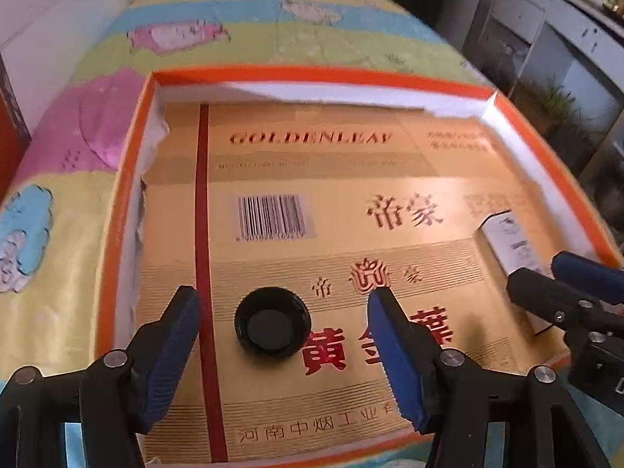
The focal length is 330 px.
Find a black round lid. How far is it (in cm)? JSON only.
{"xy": [273, 321], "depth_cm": 12.7}
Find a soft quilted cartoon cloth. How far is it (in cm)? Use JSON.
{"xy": [34, 297], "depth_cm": 12.6}
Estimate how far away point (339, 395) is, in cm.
11.9
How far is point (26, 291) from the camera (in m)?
0.127
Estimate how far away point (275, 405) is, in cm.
11.4
